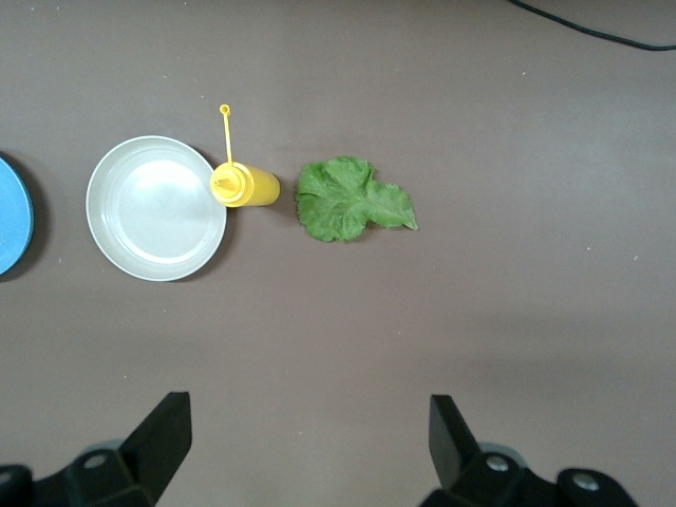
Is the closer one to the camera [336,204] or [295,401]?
[336,204]

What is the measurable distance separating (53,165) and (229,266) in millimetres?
295

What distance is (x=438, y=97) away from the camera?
545 millimetres

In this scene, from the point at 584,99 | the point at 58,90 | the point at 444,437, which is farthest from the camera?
the point at 58,90

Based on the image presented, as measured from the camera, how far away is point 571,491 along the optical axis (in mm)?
93

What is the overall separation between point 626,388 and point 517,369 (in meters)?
0.16

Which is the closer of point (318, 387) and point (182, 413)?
point (182, 413)

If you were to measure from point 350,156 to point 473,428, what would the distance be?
42.9 cm

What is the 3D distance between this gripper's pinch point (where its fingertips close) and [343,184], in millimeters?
415

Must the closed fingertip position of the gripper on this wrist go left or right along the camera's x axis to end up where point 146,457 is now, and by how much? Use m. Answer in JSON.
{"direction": "left", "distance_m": 0.045}

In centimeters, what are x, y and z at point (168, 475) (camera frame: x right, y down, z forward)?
(-5.6, 7.2, 13.1)

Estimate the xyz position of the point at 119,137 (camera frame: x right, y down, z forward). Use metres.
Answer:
(-0.313, -0.167, 0.575)

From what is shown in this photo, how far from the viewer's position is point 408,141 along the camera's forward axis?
55.4cm

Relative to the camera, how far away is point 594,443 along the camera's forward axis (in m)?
0.59

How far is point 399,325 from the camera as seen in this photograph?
58.3 centimetres

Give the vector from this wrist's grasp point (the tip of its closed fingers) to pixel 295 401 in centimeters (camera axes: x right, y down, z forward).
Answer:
(-5.7, 15.8, 44.1)

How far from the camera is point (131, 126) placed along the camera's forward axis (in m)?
0.57

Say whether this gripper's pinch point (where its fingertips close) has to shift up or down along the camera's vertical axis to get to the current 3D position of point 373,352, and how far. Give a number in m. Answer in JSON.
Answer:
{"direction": "down", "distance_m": 0.080}

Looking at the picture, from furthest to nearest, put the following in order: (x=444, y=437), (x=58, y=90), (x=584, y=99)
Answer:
(x=58, y=90) → (x=584, y=99) → (x=444, y=437)

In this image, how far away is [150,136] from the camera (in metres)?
0.55

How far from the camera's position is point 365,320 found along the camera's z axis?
0.58m

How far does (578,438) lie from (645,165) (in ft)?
1.29

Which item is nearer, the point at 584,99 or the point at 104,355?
the point at 584,99

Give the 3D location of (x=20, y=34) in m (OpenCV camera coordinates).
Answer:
(-0.446, -0.308, 0.566)

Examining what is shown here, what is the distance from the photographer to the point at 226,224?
0.58 metres

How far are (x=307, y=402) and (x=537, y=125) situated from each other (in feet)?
1.65

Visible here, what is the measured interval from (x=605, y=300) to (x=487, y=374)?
0.631ft
